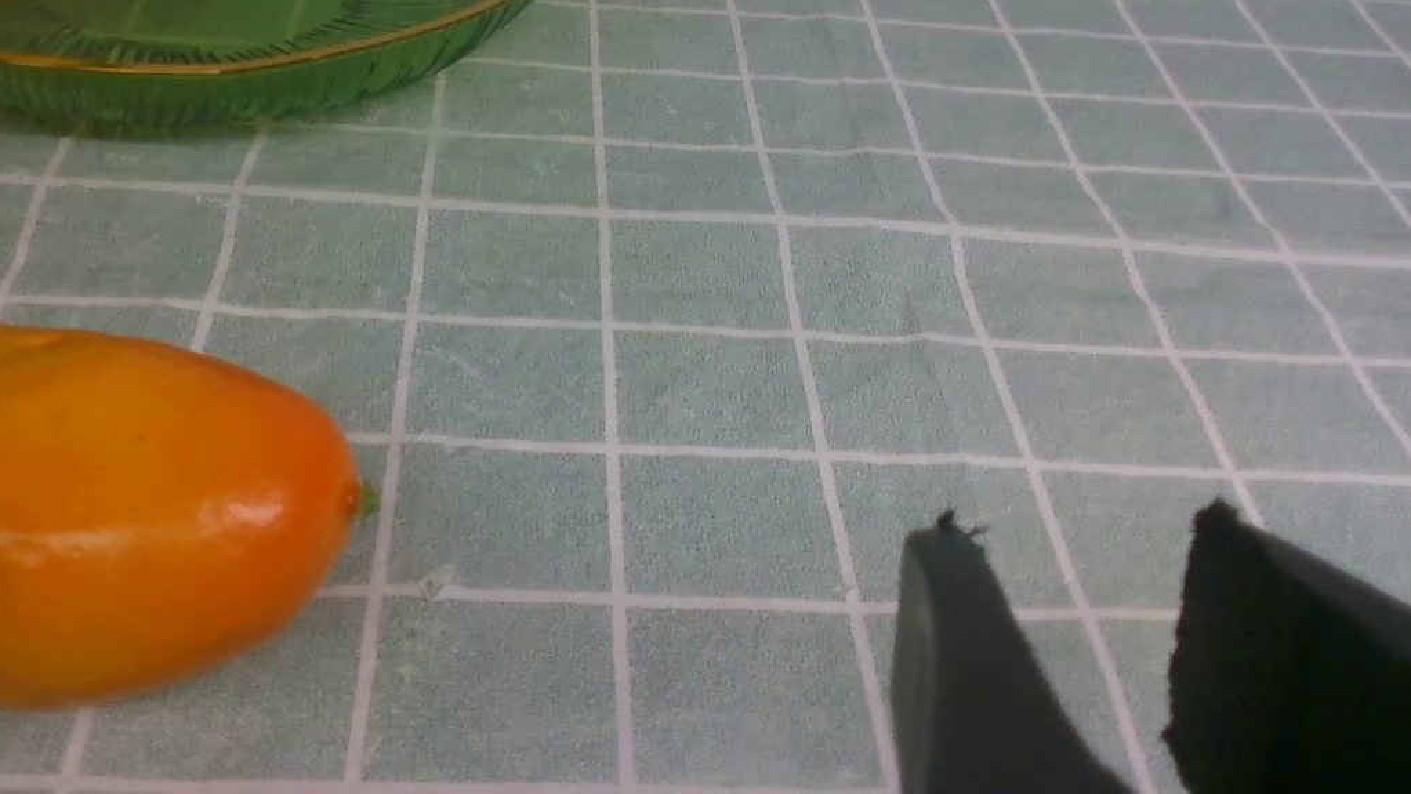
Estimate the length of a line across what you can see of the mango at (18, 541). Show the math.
True size ≈ 6.2 cm
Edge pixels: (7, 706), (33, 329)
Apparent size = √((33 - 7)² + (706 - 329)²) = 378 px
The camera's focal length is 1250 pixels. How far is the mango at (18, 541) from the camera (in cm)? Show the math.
Distance = focal length · true size / apparent size = 1250 · 6.2 / 378 = 20.5 cm
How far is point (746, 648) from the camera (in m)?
0.241
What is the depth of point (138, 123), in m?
0.331
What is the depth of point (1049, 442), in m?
0.288
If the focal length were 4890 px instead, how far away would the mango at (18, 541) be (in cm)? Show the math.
Distance = focal length · true size / apparent size = 4890 · 6.2 / 378 = 80.2 cm
